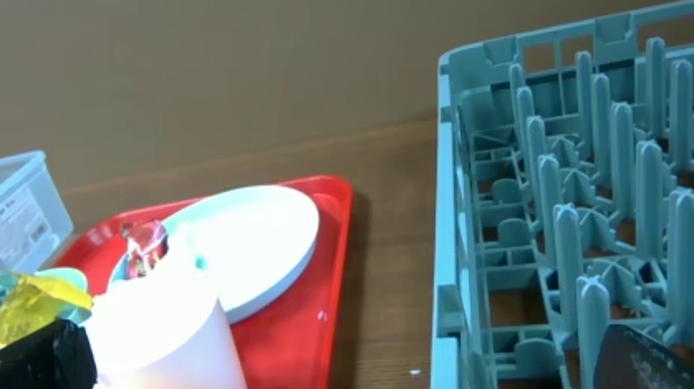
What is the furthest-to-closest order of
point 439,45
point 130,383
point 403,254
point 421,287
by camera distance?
point 439,45 → point 403,254 → point 421,287 → point 130,383

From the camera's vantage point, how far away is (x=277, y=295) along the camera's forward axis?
40.0cm

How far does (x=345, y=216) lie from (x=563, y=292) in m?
0.21

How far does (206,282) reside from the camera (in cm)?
30.5

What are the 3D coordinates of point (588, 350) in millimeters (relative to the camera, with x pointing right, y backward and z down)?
(100, -228, 64)

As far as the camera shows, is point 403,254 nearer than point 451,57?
Yes

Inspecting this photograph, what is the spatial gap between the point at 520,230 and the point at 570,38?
0.21 meters

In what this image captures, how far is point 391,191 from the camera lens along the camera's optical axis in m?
0.51

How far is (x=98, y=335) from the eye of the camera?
0.29 meters

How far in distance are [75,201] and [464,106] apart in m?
0.51

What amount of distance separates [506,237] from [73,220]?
1.685 ft

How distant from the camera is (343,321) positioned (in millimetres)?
375

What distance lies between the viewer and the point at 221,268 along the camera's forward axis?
46.0 centimetres

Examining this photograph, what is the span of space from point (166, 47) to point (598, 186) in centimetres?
48.2

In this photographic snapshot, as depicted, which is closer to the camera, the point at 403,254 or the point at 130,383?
the point at 130,383

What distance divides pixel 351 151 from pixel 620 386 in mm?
516

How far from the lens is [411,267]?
15.95 inches

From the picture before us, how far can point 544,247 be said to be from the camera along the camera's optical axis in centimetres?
36.9

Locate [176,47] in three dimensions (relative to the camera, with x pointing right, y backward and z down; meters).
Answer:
(-0.200, -0.615, -0.173)

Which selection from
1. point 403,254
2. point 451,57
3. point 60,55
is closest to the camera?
point 403,254

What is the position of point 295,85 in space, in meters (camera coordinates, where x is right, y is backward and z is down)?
(-0.060, -0.622, -0.128)

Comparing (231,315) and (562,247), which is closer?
(562,247)

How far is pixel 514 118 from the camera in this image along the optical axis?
1.511 feet
